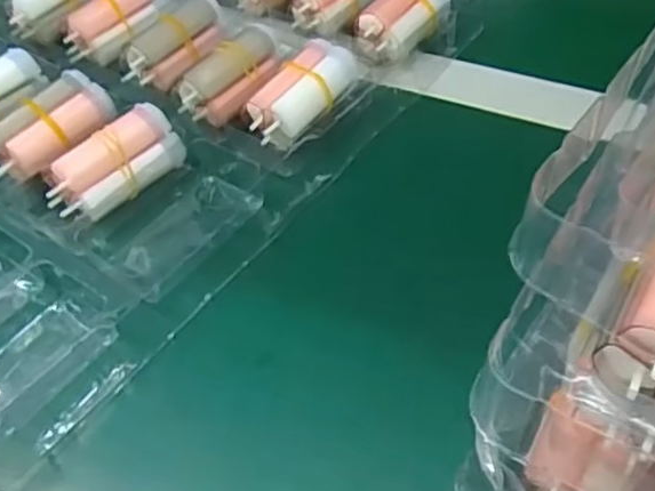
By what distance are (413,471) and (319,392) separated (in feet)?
0.17

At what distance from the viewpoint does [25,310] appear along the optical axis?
317 millimetres

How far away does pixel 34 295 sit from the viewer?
1.044ft

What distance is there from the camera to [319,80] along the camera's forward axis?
362 millimetres

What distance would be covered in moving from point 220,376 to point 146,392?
30mm

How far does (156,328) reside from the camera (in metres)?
0.30

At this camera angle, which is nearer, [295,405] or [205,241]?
[295,405]

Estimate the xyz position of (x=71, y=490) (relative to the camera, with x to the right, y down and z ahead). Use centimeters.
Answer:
(-9.6, 9.3, 26.1)

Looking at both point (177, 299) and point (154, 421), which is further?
point (177, 299)

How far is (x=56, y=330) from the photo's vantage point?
1.001 ft

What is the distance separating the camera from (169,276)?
32.1 cm

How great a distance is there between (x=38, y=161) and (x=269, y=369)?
17.1cm

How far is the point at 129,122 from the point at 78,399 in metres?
0.14

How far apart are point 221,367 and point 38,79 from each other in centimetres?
22.1

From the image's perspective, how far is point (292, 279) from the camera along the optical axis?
1.044ft

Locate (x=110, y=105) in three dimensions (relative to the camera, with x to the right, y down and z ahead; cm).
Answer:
(-11.9, -7.7, 37.9)

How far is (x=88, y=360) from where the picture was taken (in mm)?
295

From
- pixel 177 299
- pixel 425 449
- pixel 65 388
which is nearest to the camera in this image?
pixel 425 449

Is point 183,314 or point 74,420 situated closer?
point 74,420

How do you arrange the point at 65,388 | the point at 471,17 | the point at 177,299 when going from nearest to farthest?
1. the point at 65,388
2. the point at 177,299
3. the point at 471,17

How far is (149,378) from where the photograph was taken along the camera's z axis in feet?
0.95

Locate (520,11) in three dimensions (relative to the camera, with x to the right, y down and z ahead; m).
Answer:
(0.132, -0.160, 0.455)

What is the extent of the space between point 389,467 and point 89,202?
192mm
